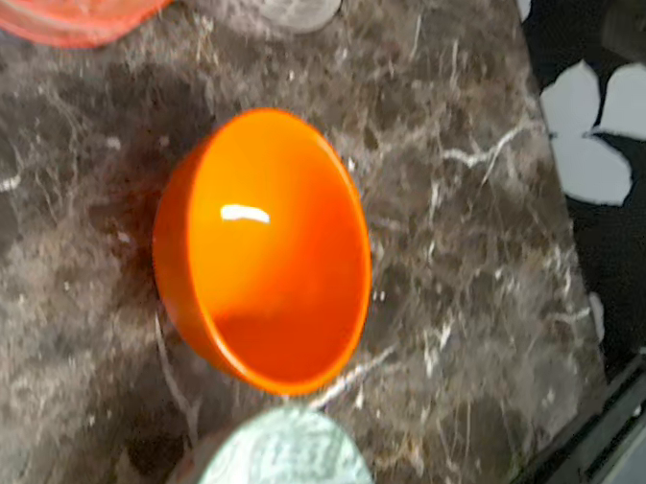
(1) Which is the more distant of the surface at (447, 172) and the surface at (174, 261)?
Solution: the surface at (447, 172)
(2) From the camera's point of view, how much farther is the surface at (368, 171) than the surface at (131, 442) in mm? Roughly is fine. Spell it out.
Solution: one hundred sixty-two millimetres
(3) Estimate depth: the surface at (115, 367). Use mm. Roughly is fine. Spell it out.
Solution: two hundred sixty-nine millimetres
(4) Estimate the true distance between the surface at (321, 482) and the surface at (174, 261). Use mm. Roughly is fine. Spell it out.
Solution: one hundred twenty-four millimetres
(5) Is the surface at (188, 194) nearer than 200 millimetres to the camera or not? Answer yes or no.
Solution: no
